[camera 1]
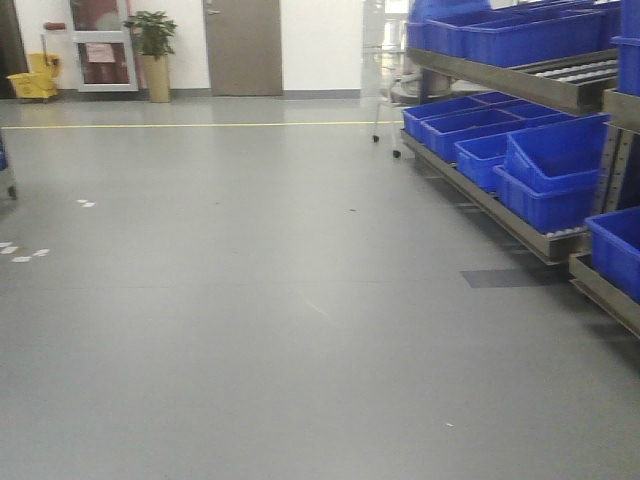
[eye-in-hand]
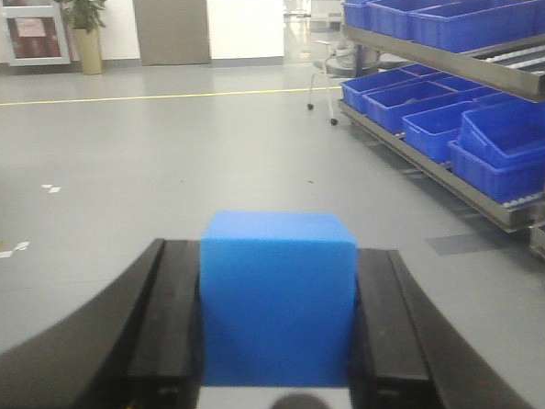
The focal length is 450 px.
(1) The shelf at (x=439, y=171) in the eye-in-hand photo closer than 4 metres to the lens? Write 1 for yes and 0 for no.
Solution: 1
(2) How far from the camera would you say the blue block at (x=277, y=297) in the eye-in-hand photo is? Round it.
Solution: 0.1 metres
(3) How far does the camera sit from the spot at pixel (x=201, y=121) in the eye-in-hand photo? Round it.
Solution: 3.3 metres
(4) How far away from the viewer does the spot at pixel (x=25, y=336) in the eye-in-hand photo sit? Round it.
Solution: 1.5 metres
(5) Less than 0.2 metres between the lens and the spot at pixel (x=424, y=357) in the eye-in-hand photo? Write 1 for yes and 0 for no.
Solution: 1
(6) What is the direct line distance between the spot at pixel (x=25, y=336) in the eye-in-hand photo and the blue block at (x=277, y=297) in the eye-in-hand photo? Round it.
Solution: 1.6 metres
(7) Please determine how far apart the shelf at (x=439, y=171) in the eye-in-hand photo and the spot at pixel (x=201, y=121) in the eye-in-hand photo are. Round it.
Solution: 1.8 metres
